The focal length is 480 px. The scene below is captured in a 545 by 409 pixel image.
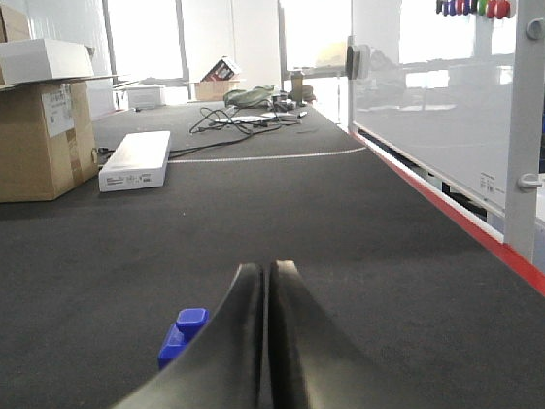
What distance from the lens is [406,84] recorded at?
3.661 ft

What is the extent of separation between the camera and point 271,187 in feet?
3.348

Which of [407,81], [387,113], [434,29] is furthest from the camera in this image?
[387,113]

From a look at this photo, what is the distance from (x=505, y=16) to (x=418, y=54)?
0.389 m

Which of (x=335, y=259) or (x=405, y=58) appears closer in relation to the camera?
(x=335, y=259)

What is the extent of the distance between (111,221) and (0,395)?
46.1 cm

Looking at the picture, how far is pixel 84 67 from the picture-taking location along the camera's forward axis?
1.085 m

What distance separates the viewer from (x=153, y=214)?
2.913ft

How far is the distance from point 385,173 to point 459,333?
2.089 feet

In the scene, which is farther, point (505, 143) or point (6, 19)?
point (6, 19)

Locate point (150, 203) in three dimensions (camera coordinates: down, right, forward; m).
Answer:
(-0.002, -0.242, 0.950)

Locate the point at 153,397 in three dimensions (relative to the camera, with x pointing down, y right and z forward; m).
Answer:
(0.028, -0.017, 0.071)

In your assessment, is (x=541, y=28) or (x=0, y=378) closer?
(x=0, y=378)

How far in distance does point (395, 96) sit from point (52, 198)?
2.762 feet

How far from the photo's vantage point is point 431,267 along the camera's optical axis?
2.020 ft

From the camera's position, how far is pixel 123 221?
2.802ft

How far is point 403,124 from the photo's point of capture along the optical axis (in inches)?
45.61

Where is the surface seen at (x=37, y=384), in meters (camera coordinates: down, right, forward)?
(0.158, -0.207, 0.432)

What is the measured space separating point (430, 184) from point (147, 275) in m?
0.631

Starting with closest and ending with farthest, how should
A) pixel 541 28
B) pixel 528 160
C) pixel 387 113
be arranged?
1. pixel 541 28
2. pixel 528 160
3. pixel 387 113

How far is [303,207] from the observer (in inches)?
34.60

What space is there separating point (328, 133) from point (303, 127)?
0.211 metres

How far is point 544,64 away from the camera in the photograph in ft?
1.951
